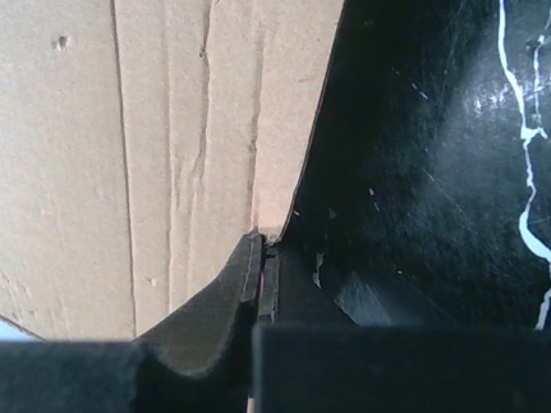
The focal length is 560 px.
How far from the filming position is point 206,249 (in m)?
0.176

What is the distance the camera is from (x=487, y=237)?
3.79 inches

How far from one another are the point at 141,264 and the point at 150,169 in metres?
0.049

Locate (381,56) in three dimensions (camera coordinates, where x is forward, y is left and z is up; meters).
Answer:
(0.113, -0.022, 0.031)

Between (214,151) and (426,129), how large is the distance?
0.062 meters

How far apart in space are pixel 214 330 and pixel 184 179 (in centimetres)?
8.4

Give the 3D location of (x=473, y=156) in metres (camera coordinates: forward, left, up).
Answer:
(0.095, -0.035, 0.009)

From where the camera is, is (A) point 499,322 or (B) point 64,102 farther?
(B) point 64,102

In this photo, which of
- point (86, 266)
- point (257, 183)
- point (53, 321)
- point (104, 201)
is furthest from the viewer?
point (53, 321)

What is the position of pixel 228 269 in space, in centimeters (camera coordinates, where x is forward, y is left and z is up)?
(11.4, 1.0, -1.3)

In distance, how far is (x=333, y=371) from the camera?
32 mm

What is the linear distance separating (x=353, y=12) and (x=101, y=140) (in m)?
0.088

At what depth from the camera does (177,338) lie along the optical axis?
0.079m

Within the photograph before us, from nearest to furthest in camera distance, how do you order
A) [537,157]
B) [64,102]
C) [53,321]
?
[537,157] < [64,102] < [53,321]

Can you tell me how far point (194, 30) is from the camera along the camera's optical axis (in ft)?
0.414

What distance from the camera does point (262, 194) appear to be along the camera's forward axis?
14.7 cm

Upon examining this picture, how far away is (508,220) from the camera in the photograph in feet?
0.298

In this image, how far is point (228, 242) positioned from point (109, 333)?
4.41 inches

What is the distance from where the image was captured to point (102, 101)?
6.20 inches

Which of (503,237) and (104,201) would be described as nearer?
(503,237)

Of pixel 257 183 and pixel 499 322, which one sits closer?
pixel 499 322

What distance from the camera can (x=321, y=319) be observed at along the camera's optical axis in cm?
8.7

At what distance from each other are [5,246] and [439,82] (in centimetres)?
21.3
